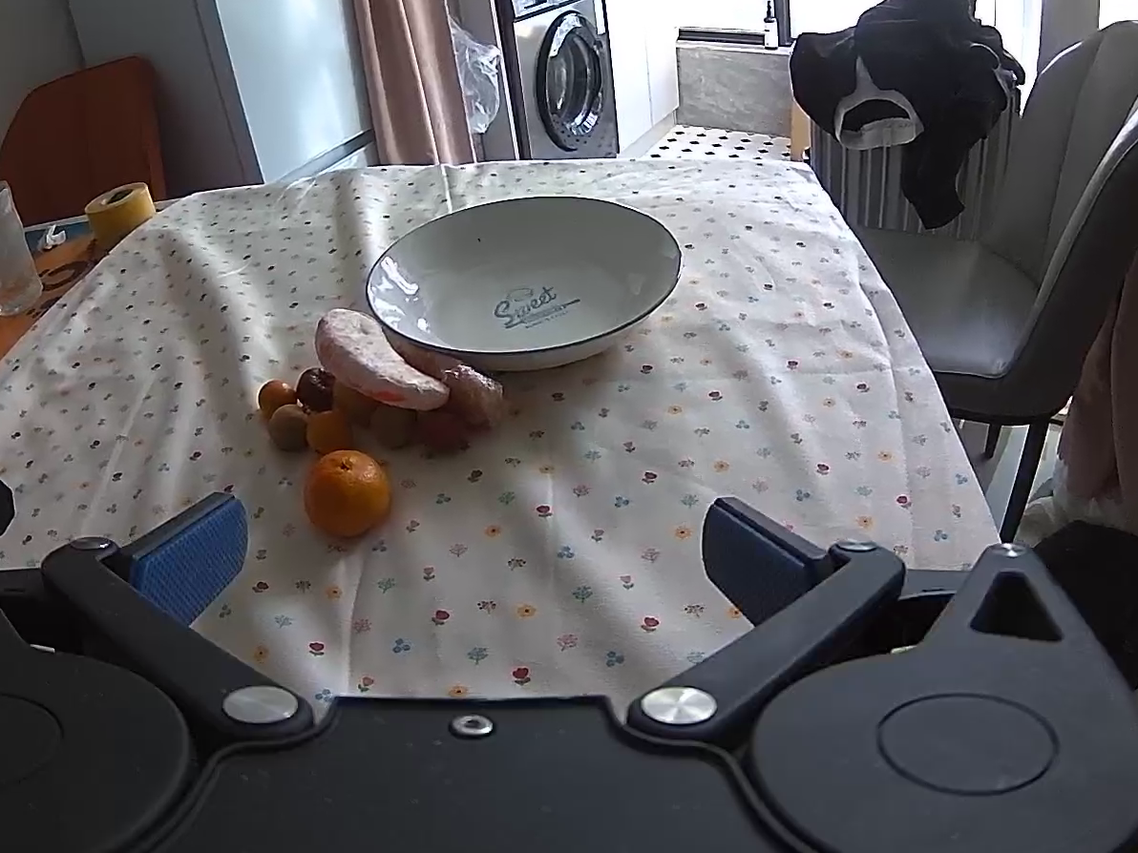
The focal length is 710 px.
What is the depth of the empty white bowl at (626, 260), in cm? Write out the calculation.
True span ≈ 19.5 cm
Edge pixels: (366, 296), (680, 272)
Apparent span = √((680 - 366)² + (296 - 272)²) = 315 px
Depth = focal length × true span / apparent span = 710 × 19.5 / 315 = 44.0 cm
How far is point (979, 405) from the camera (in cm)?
74.5
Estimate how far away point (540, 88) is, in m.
1.896
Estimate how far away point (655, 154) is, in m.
2.540
